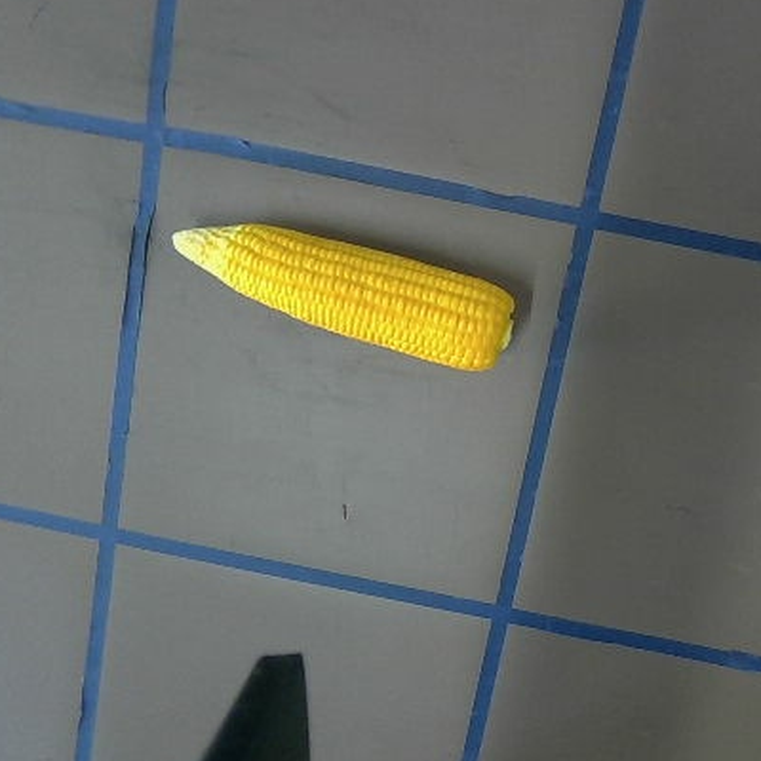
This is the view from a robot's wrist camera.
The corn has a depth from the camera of 44 cm.
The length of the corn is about 18 cm.
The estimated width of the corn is 5 cm.
